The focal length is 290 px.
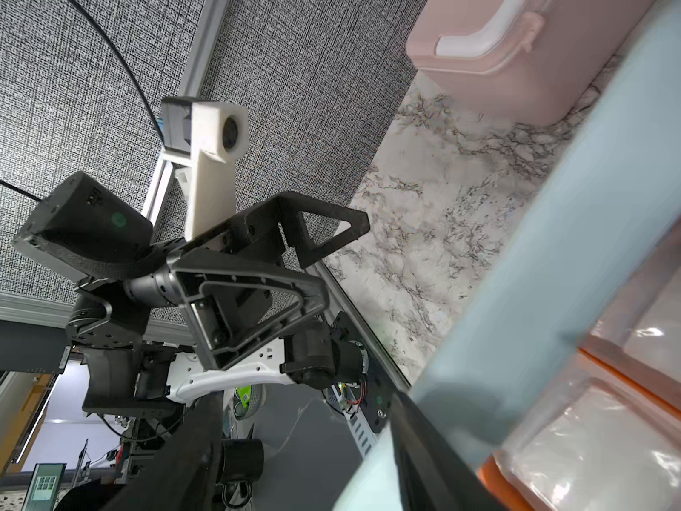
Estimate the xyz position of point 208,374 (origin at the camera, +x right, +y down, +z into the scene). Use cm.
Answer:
(-20.3, 16.9, 41.8)

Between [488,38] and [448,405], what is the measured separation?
12.84 inches

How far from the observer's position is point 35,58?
389 millimetres

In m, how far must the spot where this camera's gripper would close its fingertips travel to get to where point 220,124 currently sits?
0.148

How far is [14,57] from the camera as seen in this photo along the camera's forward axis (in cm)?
37.8

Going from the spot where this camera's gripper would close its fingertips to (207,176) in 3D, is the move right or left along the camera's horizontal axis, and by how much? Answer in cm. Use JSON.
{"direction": "left", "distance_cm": 7.7}

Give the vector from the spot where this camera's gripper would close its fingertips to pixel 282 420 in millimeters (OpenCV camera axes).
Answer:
(-130, 313, 573)

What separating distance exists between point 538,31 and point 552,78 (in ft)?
0.214

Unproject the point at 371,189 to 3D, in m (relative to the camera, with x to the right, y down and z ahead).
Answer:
(0.064, -0.137, 0.640)

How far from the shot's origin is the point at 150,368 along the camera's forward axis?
40.9cm

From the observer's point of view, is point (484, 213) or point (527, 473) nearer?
point (527, 473)

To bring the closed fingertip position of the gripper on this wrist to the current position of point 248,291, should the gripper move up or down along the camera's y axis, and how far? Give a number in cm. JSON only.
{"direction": "up", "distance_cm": 2.9}

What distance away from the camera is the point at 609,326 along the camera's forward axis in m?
0.204

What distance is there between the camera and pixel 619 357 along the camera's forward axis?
198 millimetres

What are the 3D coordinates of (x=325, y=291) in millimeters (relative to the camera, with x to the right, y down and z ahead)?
(-9, 17, 148)

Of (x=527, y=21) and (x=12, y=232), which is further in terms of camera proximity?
(x=12, y=232)

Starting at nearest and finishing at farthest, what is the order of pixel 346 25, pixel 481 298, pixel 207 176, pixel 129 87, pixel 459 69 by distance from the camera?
pixel 481 298
pixel 207 176
pixel 459 69
pixel 129 87
pixel 346 25

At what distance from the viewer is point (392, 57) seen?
2.120ft

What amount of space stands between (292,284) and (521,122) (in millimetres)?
414

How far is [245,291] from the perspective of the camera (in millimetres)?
164

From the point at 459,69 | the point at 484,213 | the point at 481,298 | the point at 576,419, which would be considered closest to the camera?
the point at 481,298

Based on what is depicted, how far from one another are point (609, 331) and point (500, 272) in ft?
0.557

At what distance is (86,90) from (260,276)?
0.556m

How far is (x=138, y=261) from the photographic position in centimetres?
19.6

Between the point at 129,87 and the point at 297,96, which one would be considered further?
the point at 297,96

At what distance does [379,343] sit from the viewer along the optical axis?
0.508m

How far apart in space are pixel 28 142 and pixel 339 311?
632 millimetres
